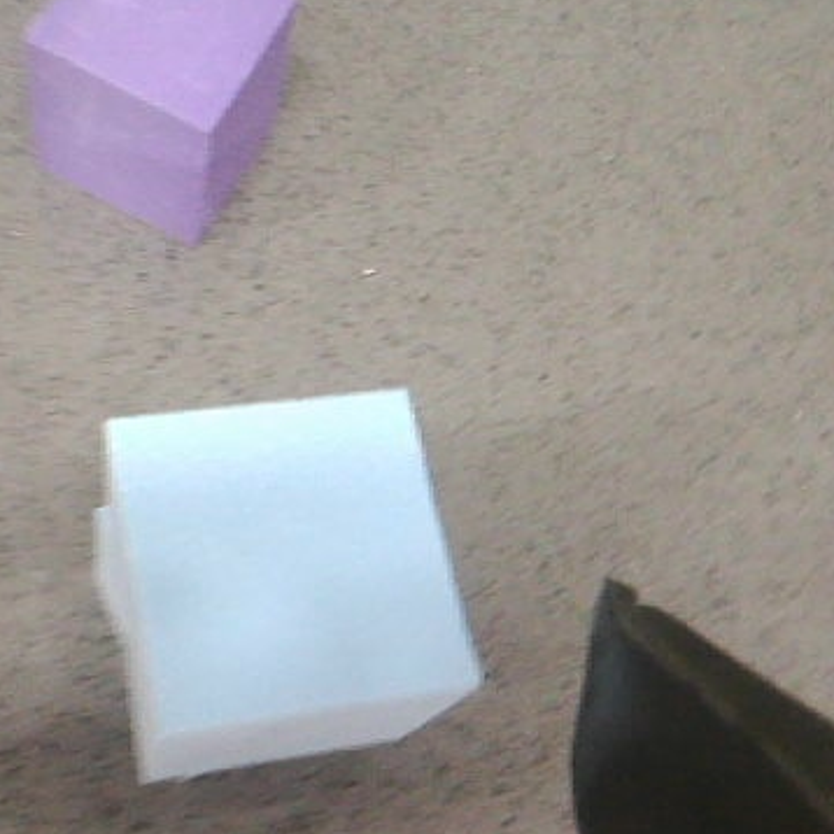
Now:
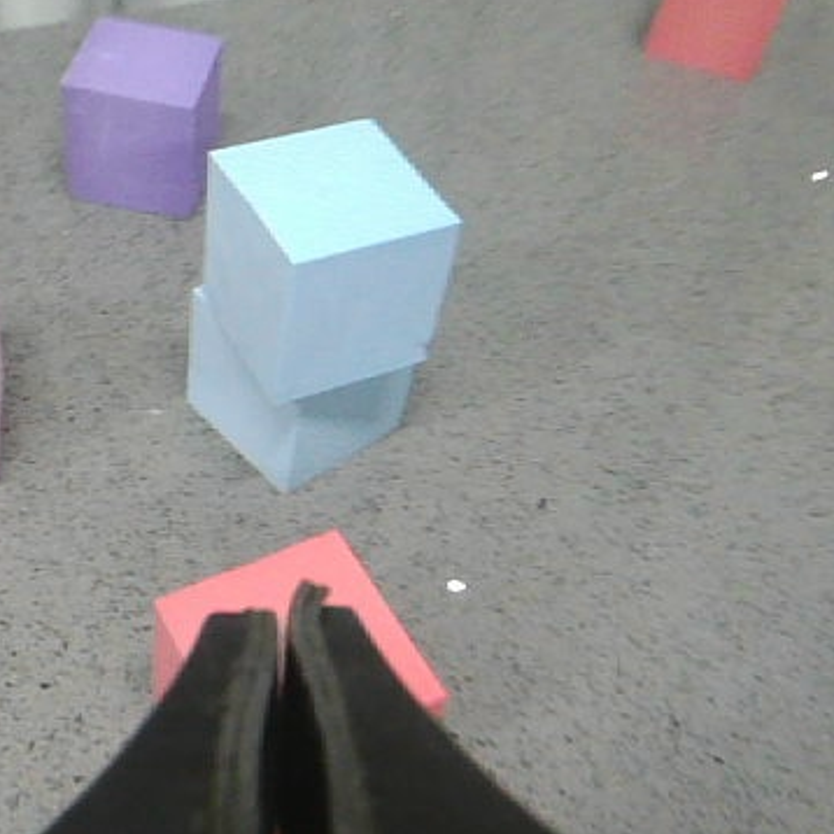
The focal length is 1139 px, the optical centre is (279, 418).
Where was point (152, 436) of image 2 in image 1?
[25, 636]
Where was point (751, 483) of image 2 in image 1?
out of view
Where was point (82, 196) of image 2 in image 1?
[57, 172]
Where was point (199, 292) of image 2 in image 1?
[107, 520]
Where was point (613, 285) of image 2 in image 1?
[764, 504]
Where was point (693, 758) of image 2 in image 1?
out of view
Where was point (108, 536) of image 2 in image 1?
out of view
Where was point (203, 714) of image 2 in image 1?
on the gripper
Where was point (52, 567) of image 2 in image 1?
out of view
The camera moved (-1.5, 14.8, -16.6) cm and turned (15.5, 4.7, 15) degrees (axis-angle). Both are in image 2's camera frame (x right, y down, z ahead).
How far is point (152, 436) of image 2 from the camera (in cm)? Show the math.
Same point in image 1: (25, 636)
Lens distortion: small
Corrected for the turn = (25, 636) rotated by (-15.5, -4.7, -15) degrees = (11, 1069)
Disparity in y = 1069 − 436 = 633 px
Pixels from centre = 1069 − 418 = 651 px
Depth = (focal length × move down − pixels from centre × move ahead) / disparity = (1139 × 14.8 − 651 × (-16.6)) / 633 = (16857.2 − (-10806.6)) / 633 = 27663.8 / 633 = 43.7 cm
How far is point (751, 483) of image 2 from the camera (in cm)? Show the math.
Same point in image 1: out of view, so can't triangulate
Depth ≈ 44.8 cm
